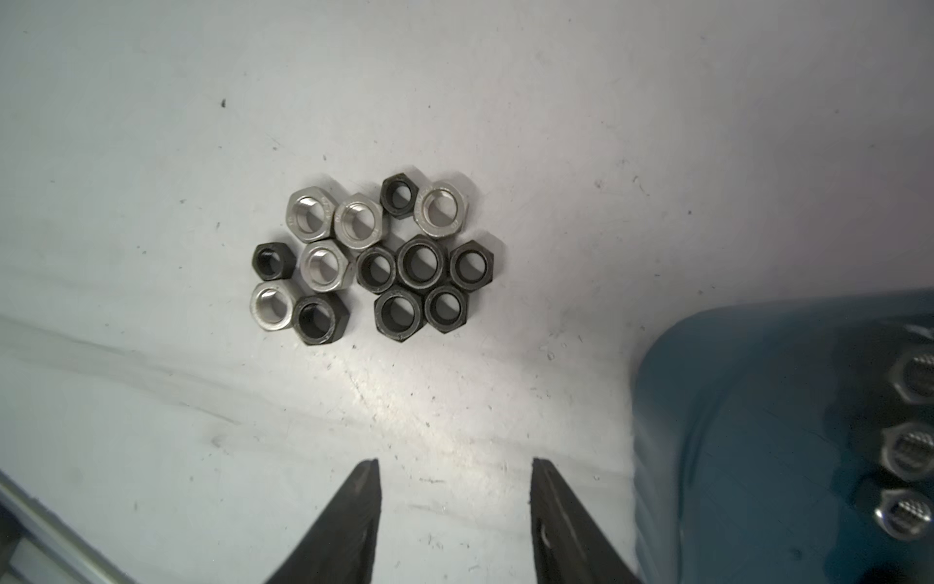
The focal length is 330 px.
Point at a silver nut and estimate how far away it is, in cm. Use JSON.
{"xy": [309, 213], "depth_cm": 16.4}
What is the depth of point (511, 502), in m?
0.166
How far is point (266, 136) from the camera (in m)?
0.165
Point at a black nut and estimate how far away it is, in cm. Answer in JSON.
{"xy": [274, 258], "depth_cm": 17.1}
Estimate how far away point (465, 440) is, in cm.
16.7
